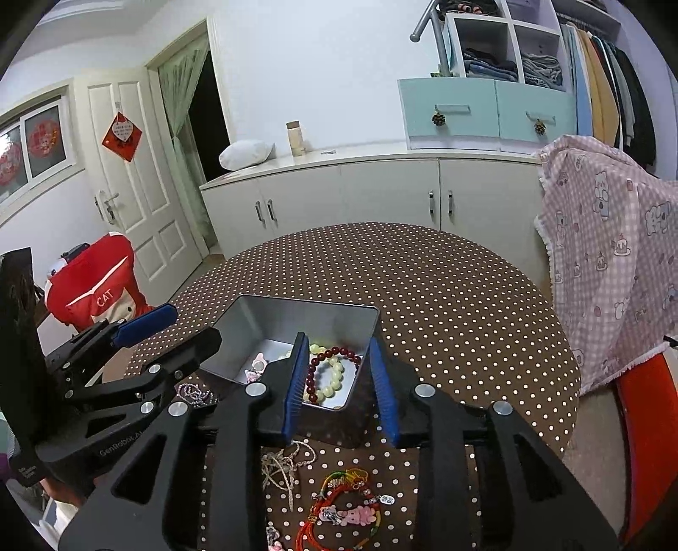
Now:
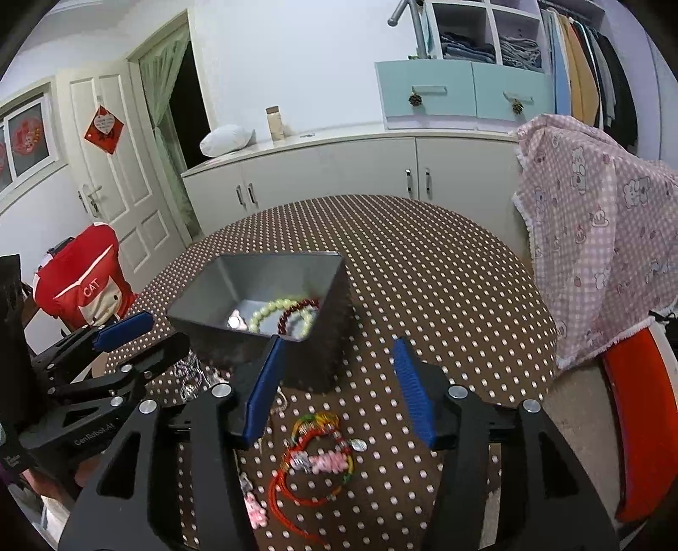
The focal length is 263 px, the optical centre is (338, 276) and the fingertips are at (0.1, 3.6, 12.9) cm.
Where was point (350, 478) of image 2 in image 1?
[377, 530]
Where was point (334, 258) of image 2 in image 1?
[371, 308]
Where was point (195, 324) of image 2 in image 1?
[213, 374]
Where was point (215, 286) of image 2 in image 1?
[237, 326]
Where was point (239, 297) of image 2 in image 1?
[263, 337]
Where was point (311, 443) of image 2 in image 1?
[339, 497]
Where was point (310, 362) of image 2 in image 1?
[340, 415]
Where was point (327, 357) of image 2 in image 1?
[358, 410]
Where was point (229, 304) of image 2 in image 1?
[251, 343]
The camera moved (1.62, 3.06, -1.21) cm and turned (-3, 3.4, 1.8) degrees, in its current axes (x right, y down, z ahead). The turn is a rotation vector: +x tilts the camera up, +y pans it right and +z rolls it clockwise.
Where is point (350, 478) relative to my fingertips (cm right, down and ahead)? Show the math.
In image 1: (377, 530)
Lens distortion: too large to triangulate
Estimated depth: about 13.0 cm
Right of the camera: about 0.7 cm
Down from the camera: about 12.8 cm
From the fingertips = (right, down, depth) - fingertips = (0.7, 12.8, 13.0) - (0.1, 3.6, 12.9) = (0.6, 9.2, 0.1) cm
Would the fingertips close on that exact spot? no
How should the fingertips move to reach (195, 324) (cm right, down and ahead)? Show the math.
In image 1: (213, 374)
Lens distortion: too large to triangulate
Estimated depth: about 17.2 cm
Right of the camera: about -10.6 cm
Down from the camera: about 3.6 cm
From the fingertips = (right, down, depth) - fingertips = (-10.6, 3.6, 17.2) - (0.1, 3.6, 12.9) = (-10.7, 0.0, 4.3) cm
Would the fingertips close on that exact spot? no
